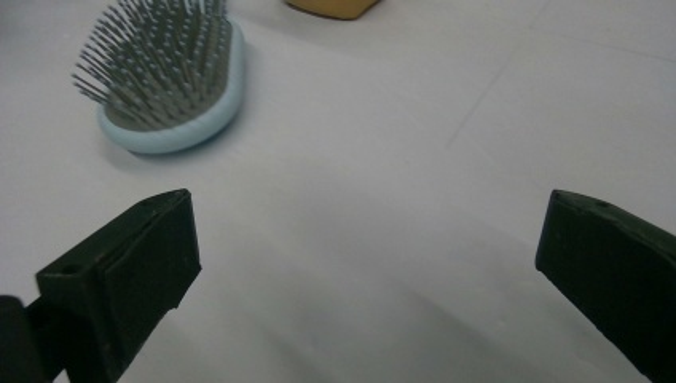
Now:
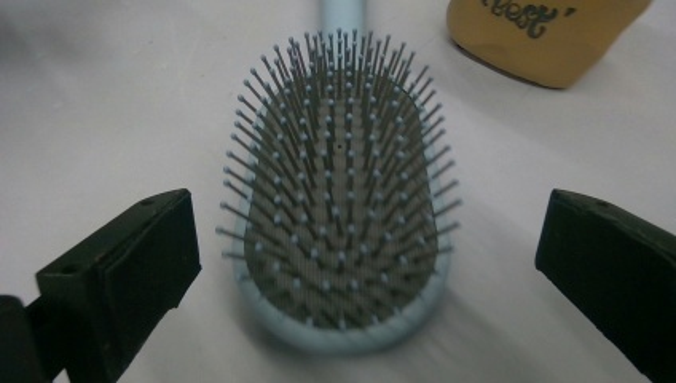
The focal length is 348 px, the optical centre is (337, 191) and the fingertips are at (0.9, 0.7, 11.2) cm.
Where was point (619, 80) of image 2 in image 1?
[395, 11]
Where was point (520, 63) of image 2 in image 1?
[319, 3]
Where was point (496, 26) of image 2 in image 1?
out of view
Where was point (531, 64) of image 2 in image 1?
[325, 2]
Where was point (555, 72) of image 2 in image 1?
[341, 5]
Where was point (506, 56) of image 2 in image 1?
[309, 0]
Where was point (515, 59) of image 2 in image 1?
[315, 1]
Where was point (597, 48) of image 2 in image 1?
out of view
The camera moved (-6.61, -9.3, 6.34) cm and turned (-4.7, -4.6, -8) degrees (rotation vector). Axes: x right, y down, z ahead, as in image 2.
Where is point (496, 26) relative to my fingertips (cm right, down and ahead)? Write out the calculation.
Same point in image 1: out of view, so can't triangulate
Estimated depth: about 16.0 cm
Right of the camera = (x - centre x) * depth / focal length = (496 - 337) * 16.0 / 348 = 7.3 cm
Down from the camera = (y - centre y) * depth / focal length = (26 - 191) * 16.0 / 348 = -7.6 cm
Offset = (right, down, depth) - fingertips = (7.3, -7.6, 16.0) - (0.9, 0.7, 11.2) = (6.4, -8.3, 4.8) cm
Between the fingers? no
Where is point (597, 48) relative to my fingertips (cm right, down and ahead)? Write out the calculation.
Same point in image 1: out of view, so can't triangulate
Estimated depth: about 14.9 cm
Right of the camera = (x - centre x) * depth / focal length = (597 - 337) * 14.9 / 348 = 11.1 cm
Down from the camera = (y - centre y) * depth / focal length = (48 - 191) * 14.9 / 348 = -6.1 cm
Offset = (right, down, depth) - fingertips = (11.1, -6.1, 14.9) - (0.9, 0.7, 11.2) = (10.2, -6.8, 3.7) cm
Between the fingers? no
